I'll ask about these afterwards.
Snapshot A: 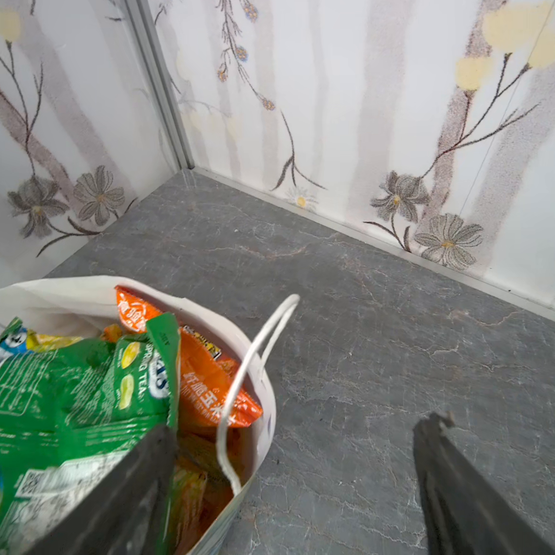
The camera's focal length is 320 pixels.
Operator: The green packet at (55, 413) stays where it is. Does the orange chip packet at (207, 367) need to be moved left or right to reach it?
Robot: left
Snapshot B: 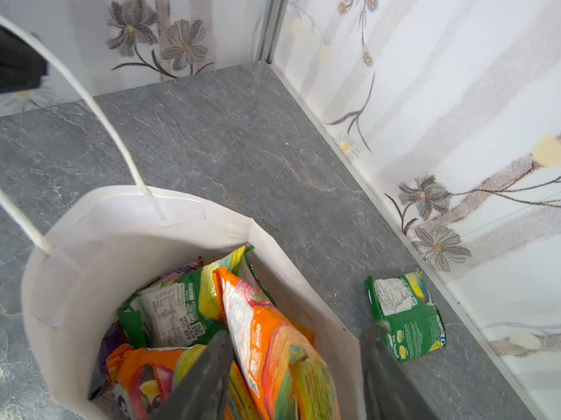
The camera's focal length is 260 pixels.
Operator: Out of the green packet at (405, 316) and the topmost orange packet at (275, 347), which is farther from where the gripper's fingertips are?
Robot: the green packet
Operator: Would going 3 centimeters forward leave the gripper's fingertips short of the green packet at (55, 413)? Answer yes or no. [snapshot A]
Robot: yes
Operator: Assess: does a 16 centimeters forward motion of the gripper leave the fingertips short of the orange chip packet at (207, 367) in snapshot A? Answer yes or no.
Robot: no
